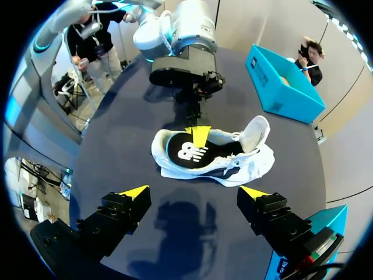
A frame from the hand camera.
the spot at pixel (x=194, y=39) z-depth	165 millimetres
depth reading for the shoe seen at (x=233, y=167)	220 millimetres
camera range to the spot at pixel (x=298, y=157)	321 millimetres
lens-to-spot at pixel (x=189, y=53) distance	162 millimetres
estimated 3D distance, the spot at pixel (x=194, y=39) to the shoe seen at (x=233, y=167)	252 millimetres
